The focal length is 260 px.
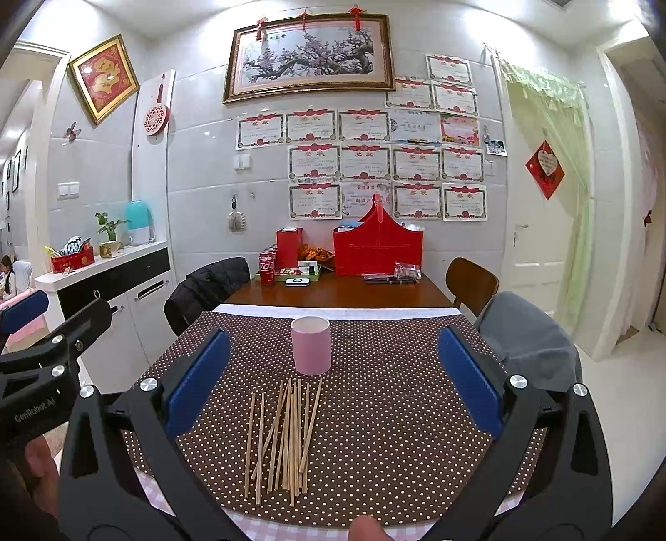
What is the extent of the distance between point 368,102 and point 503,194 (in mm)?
931

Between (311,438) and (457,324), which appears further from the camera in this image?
(457,324)

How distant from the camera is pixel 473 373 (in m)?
0.08

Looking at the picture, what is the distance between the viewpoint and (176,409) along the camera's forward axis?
63mm

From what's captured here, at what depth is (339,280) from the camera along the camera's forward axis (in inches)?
44.53

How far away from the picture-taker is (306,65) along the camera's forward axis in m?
1.13

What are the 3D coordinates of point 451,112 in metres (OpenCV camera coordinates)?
(0.653, -0.798, 1.157)

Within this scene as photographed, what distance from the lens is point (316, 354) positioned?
0.49 meters

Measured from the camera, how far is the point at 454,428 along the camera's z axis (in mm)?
326

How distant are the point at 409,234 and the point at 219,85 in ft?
4.55

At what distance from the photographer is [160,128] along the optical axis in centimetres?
118.1

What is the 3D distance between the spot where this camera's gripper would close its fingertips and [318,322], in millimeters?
425

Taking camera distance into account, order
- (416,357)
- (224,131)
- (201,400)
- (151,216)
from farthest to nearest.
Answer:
(151,216) > (224,131) > (416,357) > (201,400)

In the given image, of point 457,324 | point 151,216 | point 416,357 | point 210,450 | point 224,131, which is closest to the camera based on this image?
point 210,450

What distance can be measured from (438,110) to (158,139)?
5.590ft

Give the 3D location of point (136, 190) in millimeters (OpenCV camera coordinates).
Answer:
(-1333, -448, 1315)

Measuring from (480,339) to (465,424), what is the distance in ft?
1.01

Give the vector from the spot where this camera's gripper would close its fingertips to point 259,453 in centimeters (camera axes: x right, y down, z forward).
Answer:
(-11.3, 25.7, 15.8)

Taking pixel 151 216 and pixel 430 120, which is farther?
pixel 151 216

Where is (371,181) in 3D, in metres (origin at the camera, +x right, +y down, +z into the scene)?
(0.192, -0.389, 1.277)

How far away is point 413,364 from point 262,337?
392mm

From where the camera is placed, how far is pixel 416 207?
1.29 metres

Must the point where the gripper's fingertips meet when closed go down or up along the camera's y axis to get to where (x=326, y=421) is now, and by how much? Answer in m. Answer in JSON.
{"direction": "down", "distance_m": 0.245}

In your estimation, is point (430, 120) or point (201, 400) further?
point (430, 120)

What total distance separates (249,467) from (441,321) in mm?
630

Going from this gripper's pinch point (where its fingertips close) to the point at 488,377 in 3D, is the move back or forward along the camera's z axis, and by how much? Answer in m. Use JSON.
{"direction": "back", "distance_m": 0.057}

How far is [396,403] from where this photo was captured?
1.345 feet
